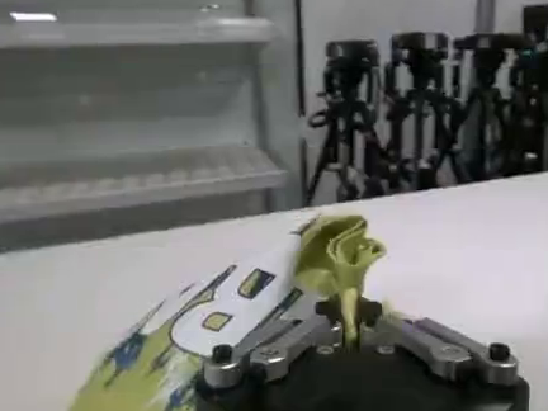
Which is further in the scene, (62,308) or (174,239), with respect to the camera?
(174,239)

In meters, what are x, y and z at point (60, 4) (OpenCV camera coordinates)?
(-0.581, -0.551, 1.215)

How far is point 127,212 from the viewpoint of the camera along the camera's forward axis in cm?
137.6

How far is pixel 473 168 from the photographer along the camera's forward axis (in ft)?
4.79

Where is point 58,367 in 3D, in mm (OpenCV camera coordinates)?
(-169, 129, 352)

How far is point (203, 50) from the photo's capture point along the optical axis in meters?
1.31

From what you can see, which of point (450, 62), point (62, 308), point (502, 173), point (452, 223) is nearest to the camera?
point (62, 308)

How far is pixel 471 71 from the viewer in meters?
1.43

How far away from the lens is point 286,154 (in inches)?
43.18

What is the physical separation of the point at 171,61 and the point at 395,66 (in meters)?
0.67

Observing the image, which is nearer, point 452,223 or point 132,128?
point 452,223

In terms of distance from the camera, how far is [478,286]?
40.6cm

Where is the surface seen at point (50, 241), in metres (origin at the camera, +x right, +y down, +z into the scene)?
(-0.668, 0.109, 1.338)

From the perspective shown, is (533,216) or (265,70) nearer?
(533,216)

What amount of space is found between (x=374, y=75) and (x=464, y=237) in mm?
690

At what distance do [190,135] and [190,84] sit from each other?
156mm

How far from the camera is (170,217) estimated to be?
55.70 inches

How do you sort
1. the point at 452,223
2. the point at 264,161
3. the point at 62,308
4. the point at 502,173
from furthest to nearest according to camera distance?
the point at 502,173, the point at 264,161, the point at 452,223, the point at 62,308

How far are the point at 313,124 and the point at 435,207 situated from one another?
805 mm

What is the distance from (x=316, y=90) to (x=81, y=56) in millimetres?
783

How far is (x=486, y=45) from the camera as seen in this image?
4.289 feet

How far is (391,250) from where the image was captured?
0.50 meters

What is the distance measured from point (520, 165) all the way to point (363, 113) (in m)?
0.59
